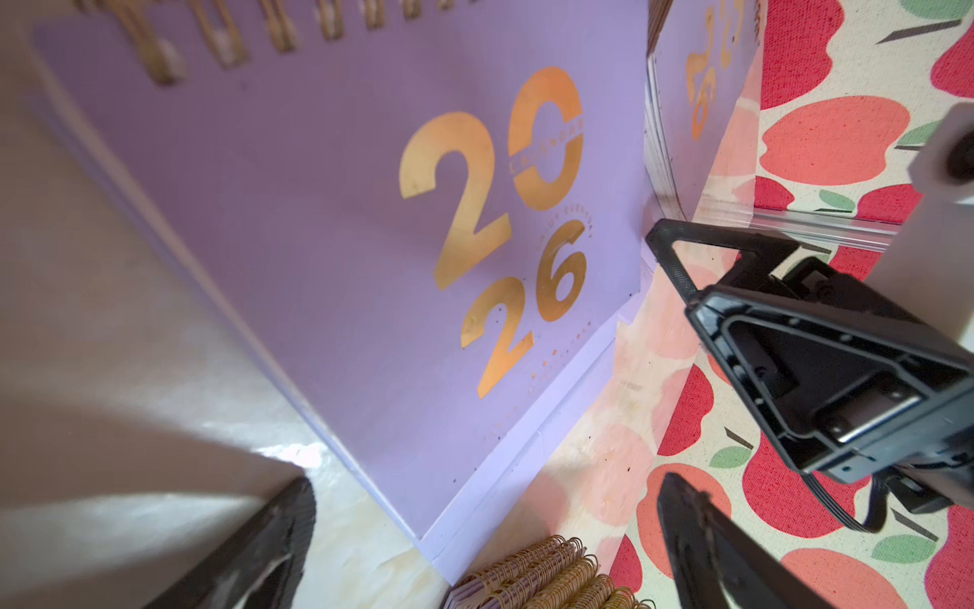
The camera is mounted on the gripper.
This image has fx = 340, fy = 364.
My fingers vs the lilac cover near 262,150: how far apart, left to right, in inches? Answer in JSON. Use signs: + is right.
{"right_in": -1.5}
